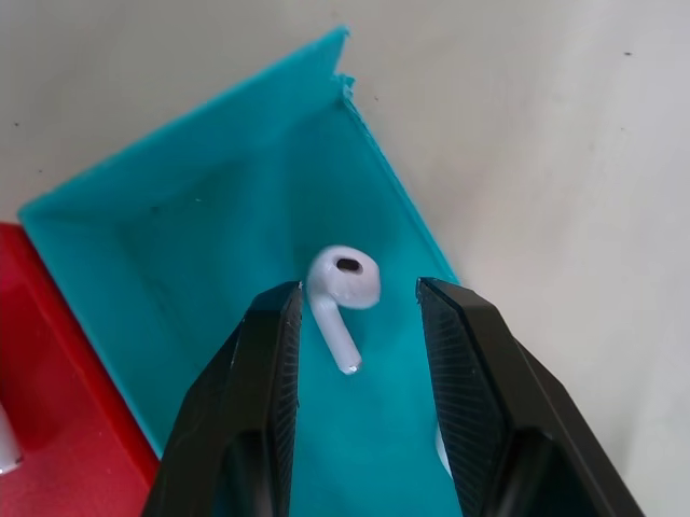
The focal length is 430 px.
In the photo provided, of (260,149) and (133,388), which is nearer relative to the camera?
(133,388)

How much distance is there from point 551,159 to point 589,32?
40mm

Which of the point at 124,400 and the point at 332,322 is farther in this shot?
the point at 332,322

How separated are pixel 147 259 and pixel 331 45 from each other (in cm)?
7.1

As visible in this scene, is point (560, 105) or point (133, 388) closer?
point (133, 388)

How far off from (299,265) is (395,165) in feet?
0.129

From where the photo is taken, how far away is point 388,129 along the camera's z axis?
121 millimetres

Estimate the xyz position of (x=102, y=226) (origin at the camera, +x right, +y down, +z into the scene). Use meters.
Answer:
(-0.060, -0.008, 0.107)

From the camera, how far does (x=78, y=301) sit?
8.4 cm

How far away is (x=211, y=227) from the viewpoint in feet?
0.374

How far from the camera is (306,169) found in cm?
11.4

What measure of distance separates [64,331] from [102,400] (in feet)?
0.051

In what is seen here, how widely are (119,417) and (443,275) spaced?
8.3 centimetres

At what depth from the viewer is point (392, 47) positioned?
0.122 m

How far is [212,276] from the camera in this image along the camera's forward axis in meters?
0.114

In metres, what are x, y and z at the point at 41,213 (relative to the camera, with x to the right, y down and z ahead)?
(-0.061, -0.009, 0.087)

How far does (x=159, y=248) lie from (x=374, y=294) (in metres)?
0.059

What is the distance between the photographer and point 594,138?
0.125 m

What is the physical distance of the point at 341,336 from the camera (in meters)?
0.108

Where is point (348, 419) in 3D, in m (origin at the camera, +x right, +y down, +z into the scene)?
(0.002, 0.041, 0.107)

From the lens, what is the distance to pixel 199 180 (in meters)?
0.114
